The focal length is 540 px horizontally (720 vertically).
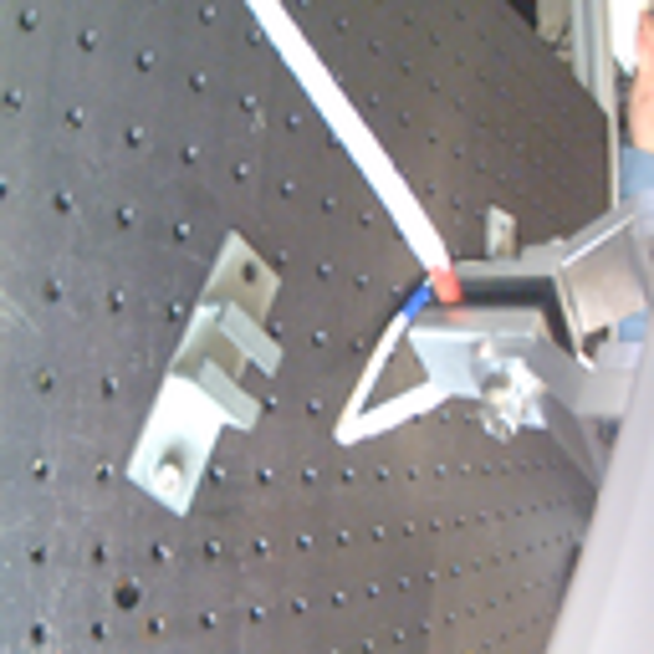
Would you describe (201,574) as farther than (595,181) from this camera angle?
No

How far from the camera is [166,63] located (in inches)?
8.46

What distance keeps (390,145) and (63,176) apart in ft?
0.596

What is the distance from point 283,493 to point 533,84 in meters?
0.327

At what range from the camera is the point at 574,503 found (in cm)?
45.8

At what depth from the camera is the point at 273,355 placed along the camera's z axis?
21.8cm

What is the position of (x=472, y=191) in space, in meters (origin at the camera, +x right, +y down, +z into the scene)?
(0.102, -0.068, 0.349)

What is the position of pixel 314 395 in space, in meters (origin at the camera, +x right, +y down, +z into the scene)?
(-0.004, 0.026, 0.266)

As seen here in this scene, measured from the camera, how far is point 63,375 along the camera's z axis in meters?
0.191

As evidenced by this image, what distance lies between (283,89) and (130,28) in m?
0.079

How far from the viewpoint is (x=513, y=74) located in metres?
0.387

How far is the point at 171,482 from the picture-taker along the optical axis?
8.32 inches

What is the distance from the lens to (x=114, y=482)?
20.4 cm

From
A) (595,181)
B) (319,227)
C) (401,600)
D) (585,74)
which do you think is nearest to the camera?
(319,227)

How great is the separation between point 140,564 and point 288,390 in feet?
0.304

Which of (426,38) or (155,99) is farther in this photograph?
(426,38)

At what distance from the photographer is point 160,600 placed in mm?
215

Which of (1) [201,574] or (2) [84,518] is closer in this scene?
(2) [84,518]

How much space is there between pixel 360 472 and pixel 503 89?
24.3cm

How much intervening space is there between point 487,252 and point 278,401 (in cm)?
18.5

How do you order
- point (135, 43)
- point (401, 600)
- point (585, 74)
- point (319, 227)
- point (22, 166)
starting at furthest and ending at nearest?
point (585, 74), point (401, 600), point (319, 227), point (135, 43), point (22, 166)

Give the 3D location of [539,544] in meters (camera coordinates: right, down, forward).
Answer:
(0.183, 0.138, 0.415)

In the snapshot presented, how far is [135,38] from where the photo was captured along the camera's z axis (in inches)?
8.10
